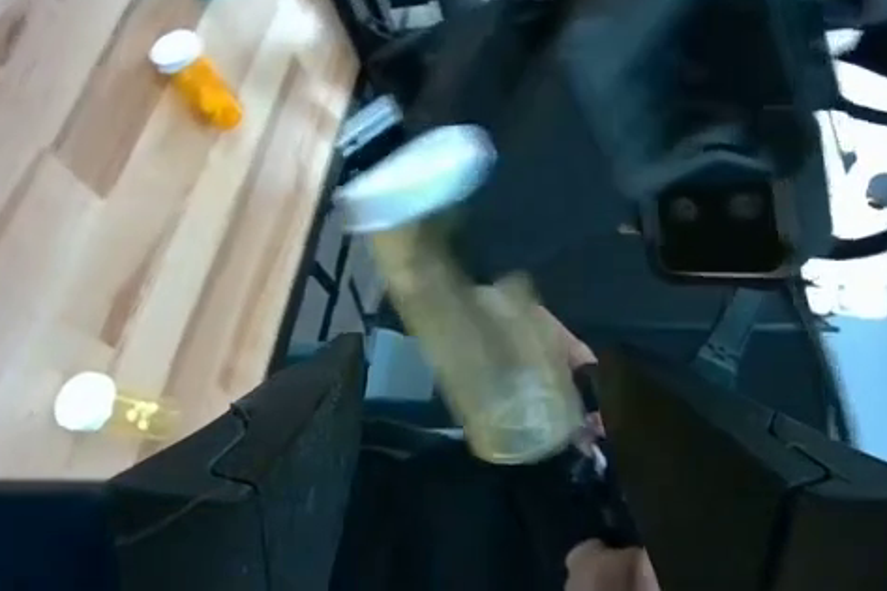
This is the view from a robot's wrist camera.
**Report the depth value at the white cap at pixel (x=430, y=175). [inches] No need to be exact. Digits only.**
4

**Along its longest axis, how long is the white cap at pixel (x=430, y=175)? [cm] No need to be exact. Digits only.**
3

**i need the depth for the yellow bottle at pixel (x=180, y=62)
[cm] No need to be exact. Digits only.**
34

